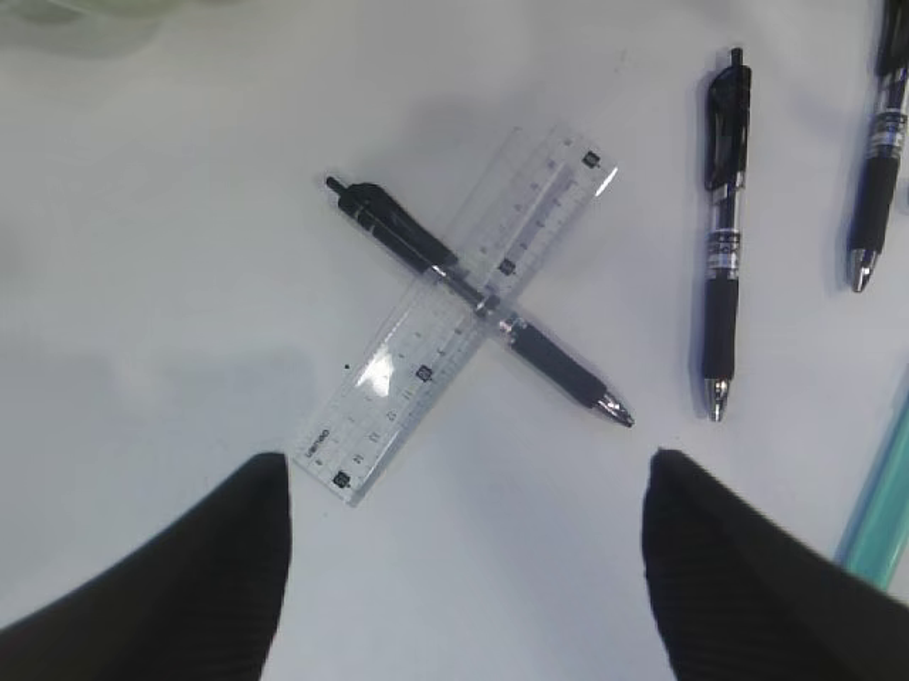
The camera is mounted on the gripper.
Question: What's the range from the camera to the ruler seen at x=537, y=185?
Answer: 26.2 cm

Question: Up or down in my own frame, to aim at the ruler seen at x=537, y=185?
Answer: up

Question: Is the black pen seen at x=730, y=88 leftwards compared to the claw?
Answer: no

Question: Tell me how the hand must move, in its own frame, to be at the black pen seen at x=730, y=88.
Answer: right: 10.4 cm / up: 5.8 cm / forward: 18.8 cm

